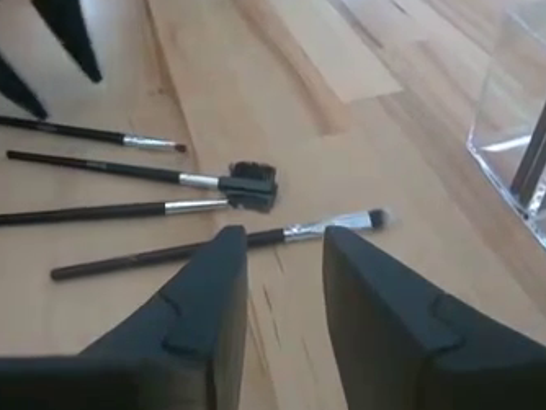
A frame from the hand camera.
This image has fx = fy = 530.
jaw tips to the brush handle at [169, 177] forward along the tool axis ... 15.7 centimeters
L/R of the brush handle at [169, 177] w.r.t. gripper ... left
